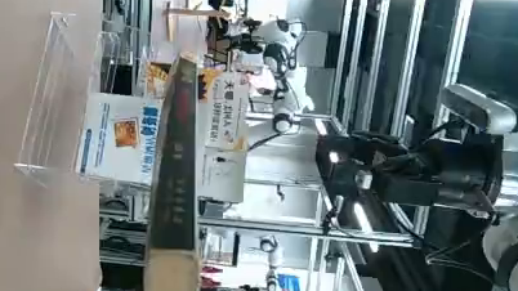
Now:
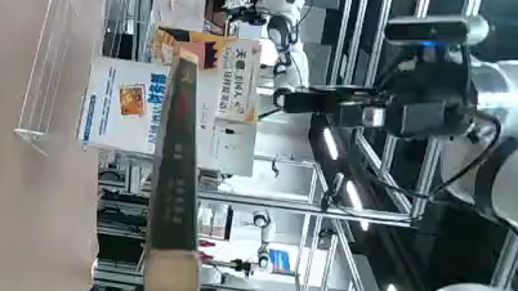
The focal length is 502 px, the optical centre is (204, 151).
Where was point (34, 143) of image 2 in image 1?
[33, 176]
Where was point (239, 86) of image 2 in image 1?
[228, 116]
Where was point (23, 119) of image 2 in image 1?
[23, 153]
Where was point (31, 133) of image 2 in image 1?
[30, 167]
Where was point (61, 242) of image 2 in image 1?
[63, 271]
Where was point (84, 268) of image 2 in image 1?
out of view
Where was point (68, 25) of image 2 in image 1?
[65, 63]
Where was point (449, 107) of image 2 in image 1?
moved
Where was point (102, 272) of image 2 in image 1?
out of view
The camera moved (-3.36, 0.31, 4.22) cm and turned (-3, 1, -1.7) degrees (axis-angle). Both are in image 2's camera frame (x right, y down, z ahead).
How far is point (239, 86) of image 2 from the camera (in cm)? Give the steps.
Match in image 1: (228, 116)
Lens distortion: small
With the camera's turn undone = (228, 116) rotated by (3, -1, 1.7) degrees = (221, 90)
Parallax in x = 221 - 239 = -18 px
Pixels from centre = 221 - 204 = 17 px
Depth = (focal length * move right - pixels from centre * move ahead) / parallax = (502 * (-3.36) - 17 * 4.22) / (-18) = (-1686.72 - 71.74) / (-18) = -1758.46 / (-18) = 97.7 cm
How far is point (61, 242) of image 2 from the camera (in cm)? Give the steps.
Match in image 1: (63, 271)
Lens distortion: small
With the camera's turn undone = (63, 271) rotated by (3, -1, 1.7) degrees = (52, 240)
Parallax in x = 52 - 61 = -9 px, too small to triangulate
Estimated depth ~ 114.1 cm
